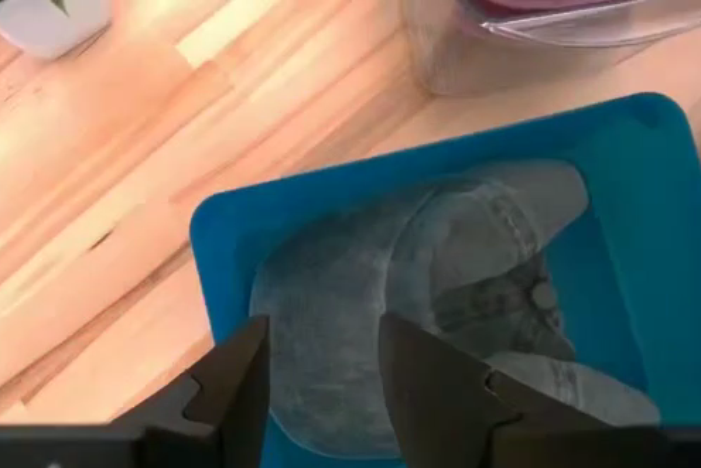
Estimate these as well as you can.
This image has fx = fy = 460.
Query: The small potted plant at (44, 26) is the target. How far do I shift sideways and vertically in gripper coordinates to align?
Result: It's 15.5 centimeters to the left and 9.4 centimeters up in the gripper's frame.
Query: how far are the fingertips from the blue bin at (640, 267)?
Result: It's 26.5 centimeters.
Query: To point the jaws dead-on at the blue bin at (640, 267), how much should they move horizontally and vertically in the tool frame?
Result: The sideways and vertical offset from the gripper's axis to the blue bin at (640, 267) is 20.6 centimeters to the right and 4.4 centimeters down.
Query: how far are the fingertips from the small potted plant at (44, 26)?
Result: It's 27.4 centimeters.
